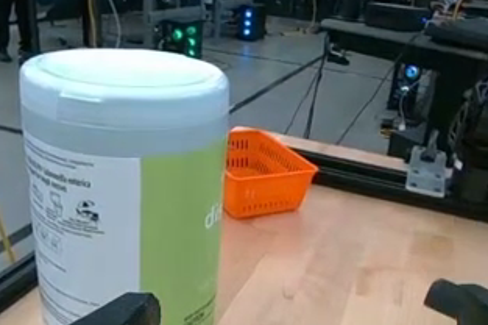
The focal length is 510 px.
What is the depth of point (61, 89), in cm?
22.5
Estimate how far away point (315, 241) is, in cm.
55.5
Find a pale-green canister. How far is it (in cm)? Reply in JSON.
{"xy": [123, 224], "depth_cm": 24.7}
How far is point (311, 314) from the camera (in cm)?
44.1
